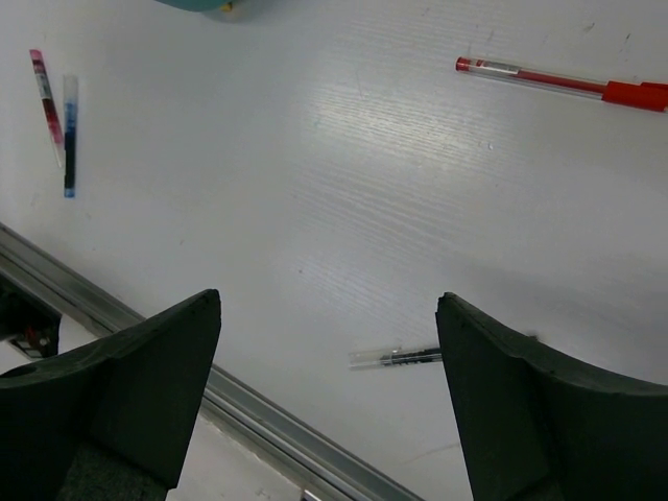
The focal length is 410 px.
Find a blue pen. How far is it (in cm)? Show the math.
Location: (70, 84)
Opposite edges: (70, 75), (70, 197)
Span in pixels = 197 - 75 = 122 px
Actual span ≈ 14.1 cm
Distance from the camera = focal length * actual span / span in pixels = 410 * 14.1 / 122 = 47.4 cm
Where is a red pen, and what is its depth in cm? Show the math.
Location: (38, 62)
Opposite edges: (35, 50), (64, 166)
Span in pixels = sqrt((64 - 35)^2 + (166 - 50)^2) = 120 px
Actual span ≈ 13.9 cm
Distance from the camera = focal length * actual span / span in pixels = 410 * 13.9 / 120 = 47.5 cm
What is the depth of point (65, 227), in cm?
51.7
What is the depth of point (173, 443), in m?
0.109
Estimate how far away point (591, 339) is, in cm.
24.5
